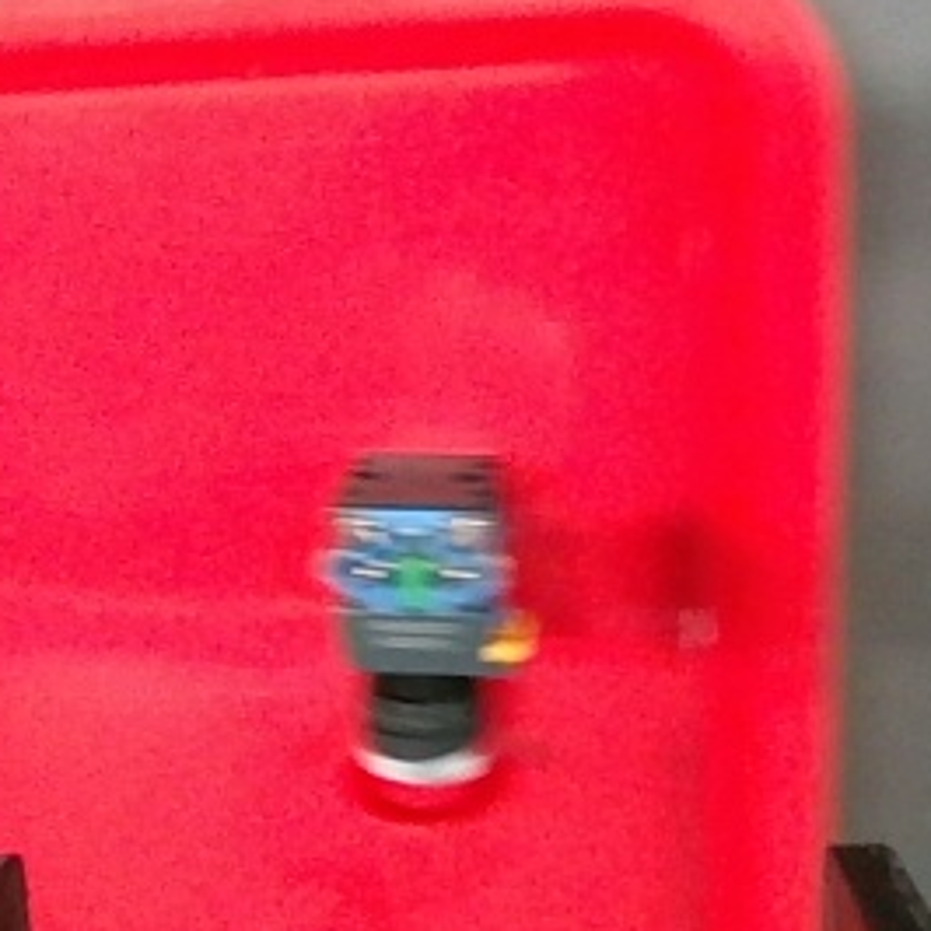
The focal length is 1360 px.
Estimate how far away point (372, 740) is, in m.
0.295
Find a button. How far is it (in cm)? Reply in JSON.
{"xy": [421, 621], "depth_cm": 28.1}
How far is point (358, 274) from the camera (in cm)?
28.5
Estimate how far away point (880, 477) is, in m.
0.298
